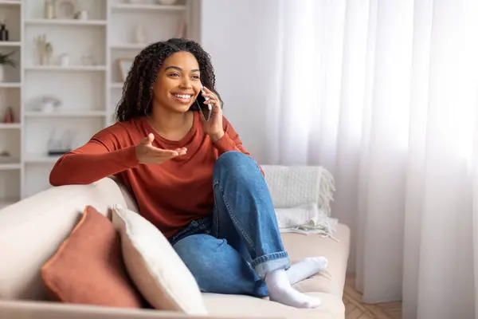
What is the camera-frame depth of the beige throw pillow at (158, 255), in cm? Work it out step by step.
Opposite edges: (115, 206), (193, 314)
True span parallel to the image plane ~ 27.1 cm
Span in the image = sqrt((193 - 115)**2 + (314 - 206)**2) = 133 px
Focal length ~ 720 px
Distance from the camera = focal length * true span / span in the image = 720 * 27.1 / 133 = 146.7 cm
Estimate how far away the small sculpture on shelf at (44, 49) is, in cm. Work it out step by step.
Opposite edges: (41, 34), (48, 64)
True span parallel to the image plane ~ 21.0 cm
Span in the image = sqrt((48 - 41)**2 + (64 - 34)**2) = 31 px
Distance from the camera = focal length * true span / span in the image = 720 * 21.0 / 31 = 487.7 cm
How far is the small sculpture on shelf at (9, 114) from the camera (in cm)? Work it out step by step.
Opposite edges: (8, 106), (8, 123)
True span parallel to the image plane ~ 11.4 cm
Span in the image = 123 - 106 = 17 px
Distance from the camera = focal length * true span / span in the image = 720 * 11.4 / 17 = 482.8 cm
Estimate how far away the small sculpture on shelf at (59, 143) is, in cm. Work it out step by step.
Opposite edges: (47, 142), (73, 142)
True span parallel to the image plane ~ 18.1 cm
Span in the image = 73 - 47 = 26 px
Distance from the camera = focal length * true span / span in the image = 720 * 18.1 / 26 = 501.2 cm
